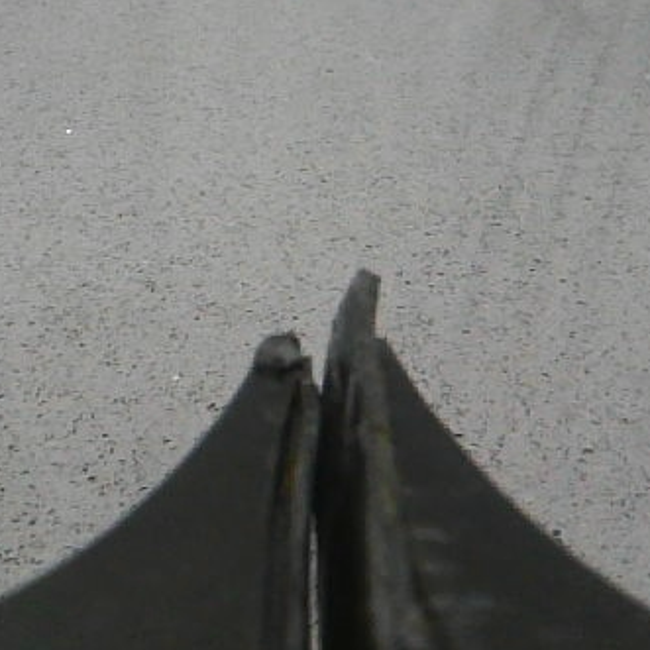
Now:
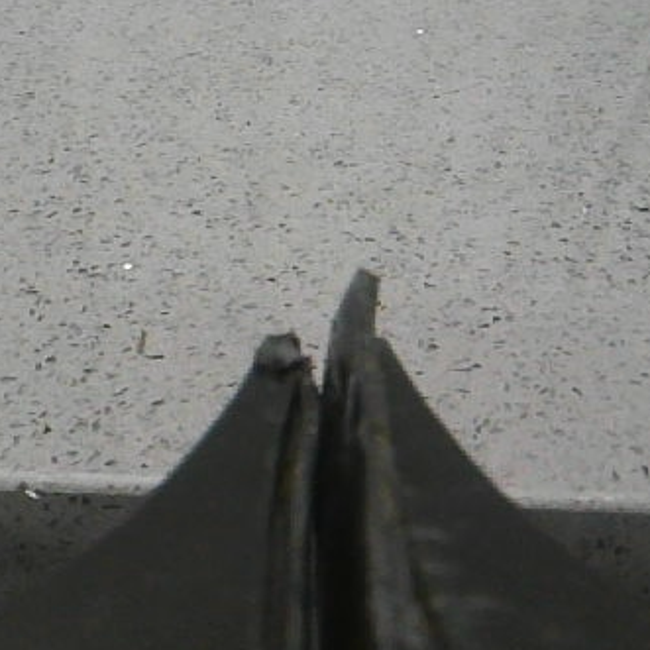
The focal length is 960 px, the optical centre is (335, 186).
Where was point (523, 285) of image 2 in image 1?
hidden
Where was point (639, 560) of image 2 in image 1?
out of view
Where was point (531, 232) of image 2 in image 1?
hidden
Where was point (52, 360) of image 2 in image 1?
out of view
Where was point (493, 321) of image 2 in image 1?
hidden
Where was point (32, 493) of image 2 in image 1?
out of view
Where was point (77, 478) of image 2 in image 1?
out of view
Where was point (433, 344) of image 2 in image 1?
hidden
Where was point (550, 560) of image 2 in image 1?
on the gripper
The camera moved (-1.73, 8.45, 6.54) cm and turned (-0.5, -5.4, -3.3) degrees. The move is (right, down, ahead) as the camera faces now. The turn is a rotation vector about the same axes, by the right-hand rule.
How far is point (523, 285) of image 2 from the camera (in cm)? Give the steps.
Match in image 1: hidden, so can't triangulate
Estimated depth ≈ 24.5 cm
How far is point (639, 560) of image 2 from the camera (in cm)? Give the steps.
Match in image 1: out of view, so can't triangulate
Estimated depth ≈ 18.9 cm
